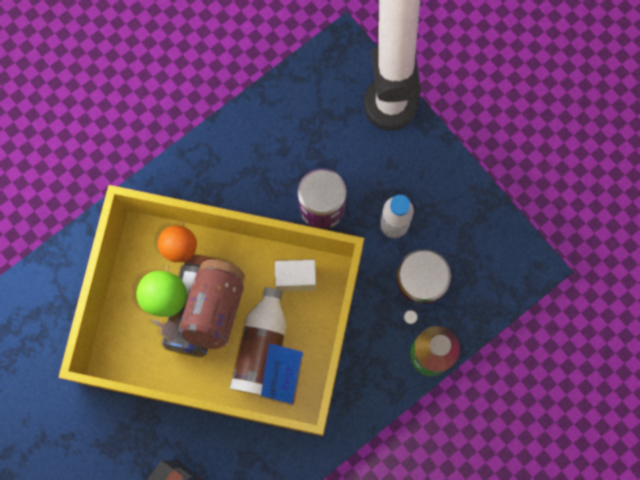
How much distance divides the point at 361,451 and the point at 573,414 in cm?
47.7

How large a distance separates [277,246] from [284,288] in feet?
0.273

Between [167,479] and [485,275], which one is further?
[485,275]

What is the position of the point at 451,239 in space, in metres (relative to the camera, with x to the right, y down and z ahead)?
(0.214, -0.001, 1.758)

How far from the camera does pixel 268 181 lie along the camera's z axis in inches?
70.07

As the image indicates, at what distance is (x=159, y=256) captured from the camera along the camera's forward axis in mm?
1753

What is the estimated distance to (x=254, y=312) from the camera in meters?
1.680

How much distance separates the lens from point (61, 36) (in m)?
2.573

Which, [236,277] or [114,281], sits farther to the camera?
[114,281]

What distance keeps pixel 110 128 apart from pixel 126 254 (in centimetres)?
84.2

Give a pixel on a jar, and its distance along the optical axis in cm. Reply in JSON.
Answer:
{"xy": [212, 304], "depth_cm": 158.4}

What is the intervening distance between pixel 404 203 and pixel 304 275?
0.643 ft

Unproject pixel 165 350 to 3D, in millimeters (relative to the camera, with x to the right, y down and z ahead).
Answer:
(-247, 177, 1722)

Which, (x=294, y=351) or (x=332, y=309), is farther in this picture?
(x=332, y=309)

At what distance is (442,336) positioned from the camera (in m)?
1.568

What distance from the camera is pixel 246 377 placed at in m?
1.649

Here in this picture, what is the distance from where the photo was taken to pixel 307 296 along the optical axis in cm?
173.8

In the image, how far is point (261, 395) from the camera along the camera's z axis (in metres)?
1.648

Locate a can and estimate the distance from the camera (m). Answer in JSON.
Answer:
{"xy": [322, 198], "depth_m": 1.660}
